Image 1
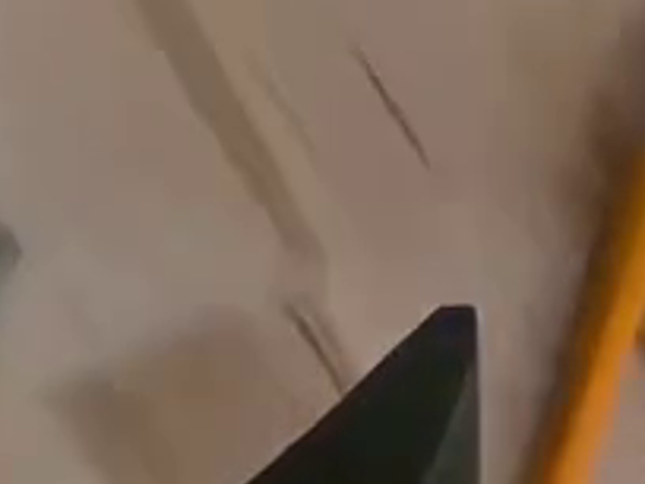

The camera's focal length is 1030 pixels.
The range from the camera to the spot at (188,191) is 138 mm.
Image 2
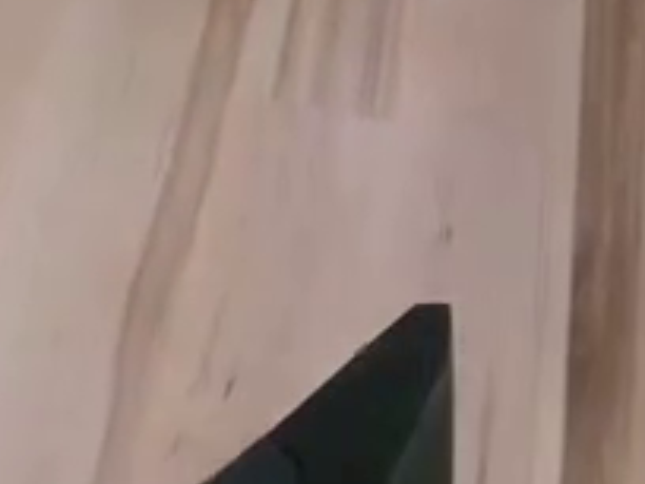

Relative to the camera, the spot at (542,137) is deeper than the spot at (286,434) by 176 mm.
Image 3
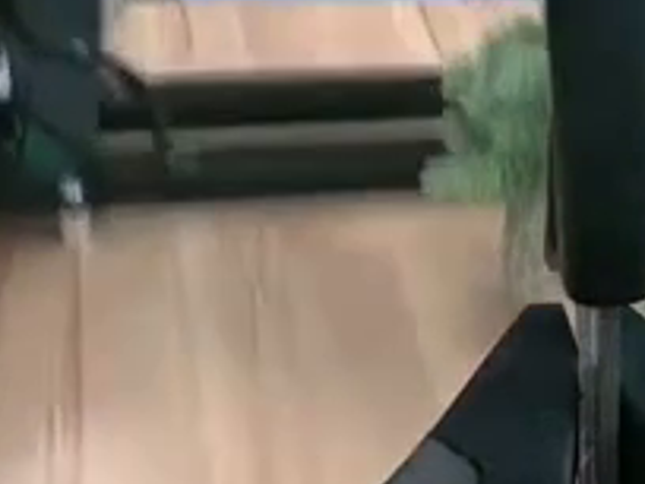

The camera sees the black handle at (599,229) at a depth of 76 mm.
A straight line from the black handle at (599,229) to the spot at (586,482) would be 24 mm long.
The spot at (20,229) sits 430 mm from the camera.
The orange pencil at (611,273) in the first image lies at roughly 141 mm from the camera.
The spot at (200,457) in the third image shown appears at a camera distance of 350 mm.
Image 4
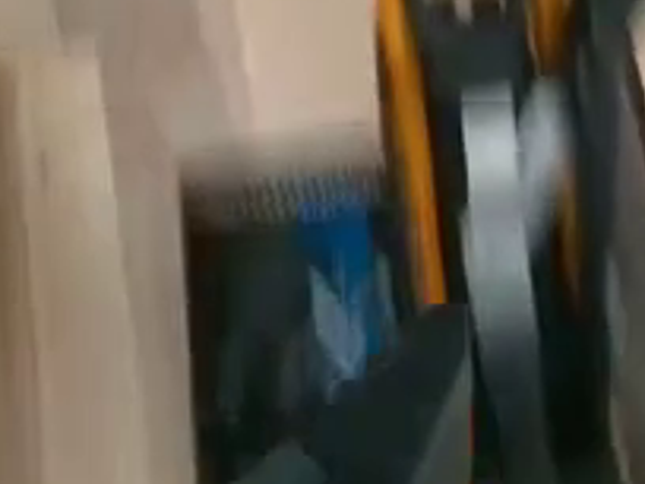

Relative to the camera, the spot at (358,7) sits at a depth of 342 mm.
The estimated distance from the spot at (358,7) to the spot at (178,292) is 114 mm.
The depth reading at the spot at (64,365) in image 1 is 146 mm.
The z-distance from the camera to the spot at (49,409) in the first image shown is 149 mm.
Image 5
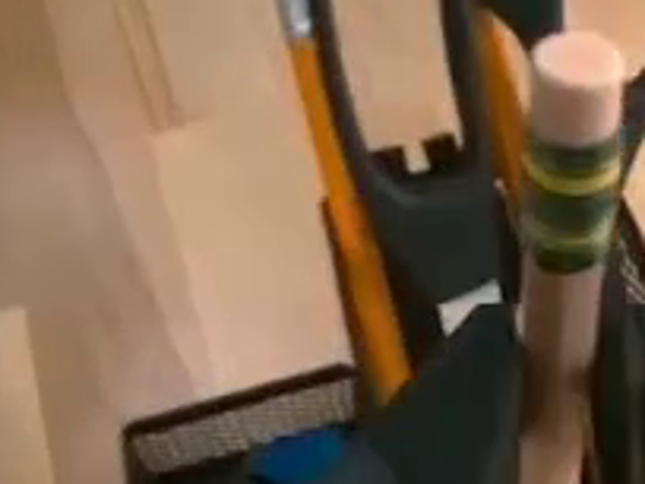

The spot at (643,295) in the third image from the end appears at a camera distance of 78 mm.
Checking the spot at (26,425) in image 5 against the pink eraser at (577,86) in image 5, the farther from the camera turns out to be the spot at (26,425) in image 5.
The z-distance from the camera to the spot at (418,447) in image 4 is 73 mm.
